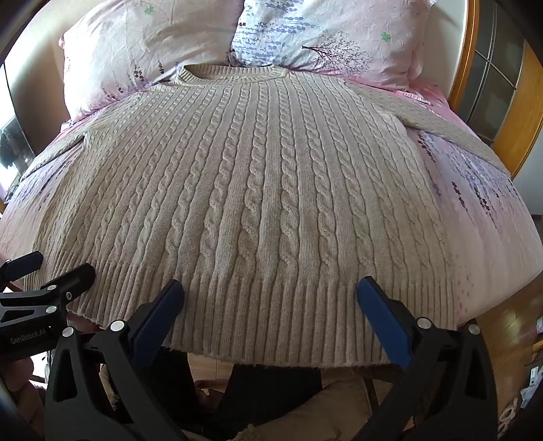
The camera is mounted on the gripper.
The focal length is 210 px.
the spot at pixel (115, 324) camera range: 6.0 cm
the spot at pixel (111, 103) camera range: 31.9 cm
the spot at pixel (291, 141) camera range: 18.7 cm
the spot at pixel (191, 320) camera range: 9.9 cm
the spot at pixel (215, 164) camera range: 17.1 cm
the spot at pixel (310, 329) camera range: 9.7 cm
